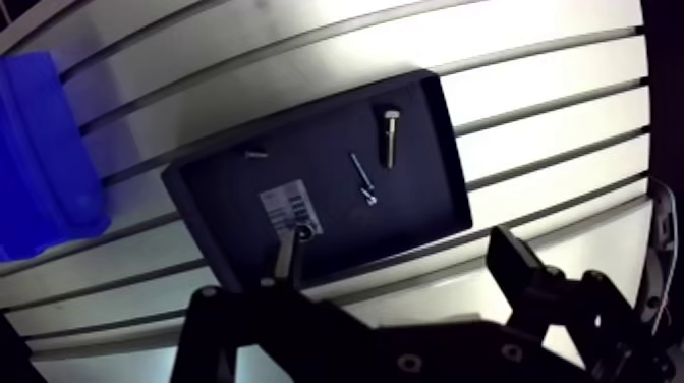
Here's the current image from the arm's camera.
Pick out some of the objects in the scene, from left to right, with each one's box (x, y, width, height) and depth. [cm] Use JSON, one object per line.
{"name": "blue plastic bin", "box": [0, 53, 110, 209], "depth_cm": 23.2}
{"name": "black tray", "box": [163, 71, 309, 220], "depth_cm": 31.2}
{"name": "metal bolt", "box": [384, 110, 16, 59], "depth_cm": 26.5}

